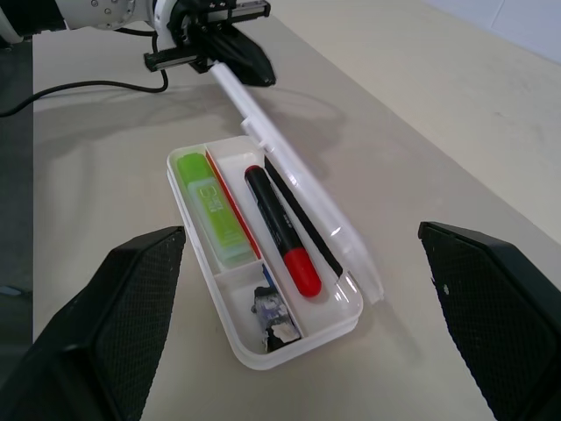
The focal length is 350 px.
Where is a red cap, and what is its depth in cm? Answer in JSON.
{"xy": [299, 263], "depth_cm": 24.2}
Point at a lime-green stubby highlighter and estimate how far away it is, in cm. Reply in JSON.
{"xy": [229, 240], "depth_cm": 25.5}
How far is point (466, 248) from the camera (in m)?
0.078
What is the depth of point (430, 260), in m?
0.096
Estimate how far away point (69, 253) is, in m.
0.253
